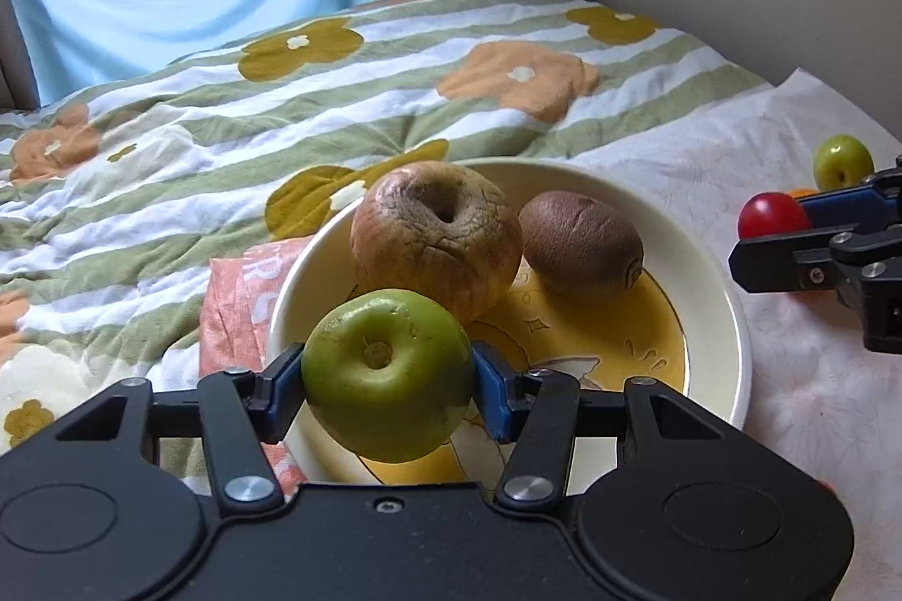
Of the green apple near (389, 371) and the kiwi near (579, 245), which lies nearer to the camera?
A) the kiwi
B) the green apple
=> B
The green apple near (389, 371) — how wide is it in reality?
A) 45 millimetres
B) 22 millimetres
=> A
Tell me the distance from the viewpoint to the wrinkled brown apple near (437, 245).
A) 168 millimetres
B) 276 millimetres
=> A
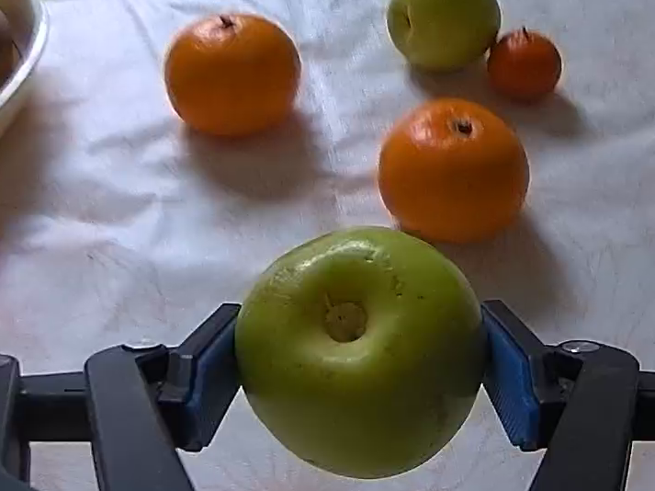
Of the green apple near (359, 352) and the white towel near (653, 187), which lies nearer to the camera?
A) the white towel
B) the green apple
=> B
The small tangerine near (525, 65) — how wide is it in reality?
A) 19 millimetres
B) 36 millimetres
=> B
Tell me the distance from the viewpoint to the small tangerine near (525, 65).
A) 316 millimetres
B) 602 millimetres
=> A
